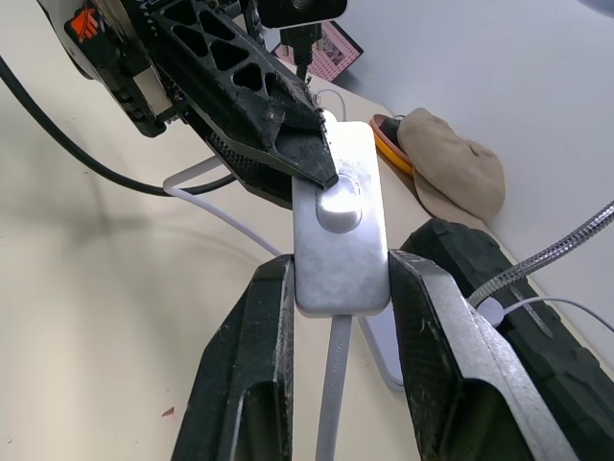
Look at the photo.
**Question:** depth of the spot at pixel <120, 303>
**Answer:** 210 millimetres

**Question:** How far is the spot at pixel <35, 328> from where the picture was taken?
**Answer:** 179 millimetres

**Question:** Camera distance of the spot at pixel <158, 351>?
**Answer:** 204 millimetres

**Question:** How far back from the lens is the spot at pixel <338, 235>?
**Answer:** 99 millimetres

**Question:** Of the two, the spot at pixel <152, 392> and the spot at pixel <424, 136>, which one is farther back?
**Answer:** the spot at pixel <424, 136>

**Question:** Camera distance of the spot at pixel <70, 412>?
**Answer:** 164 millimetres

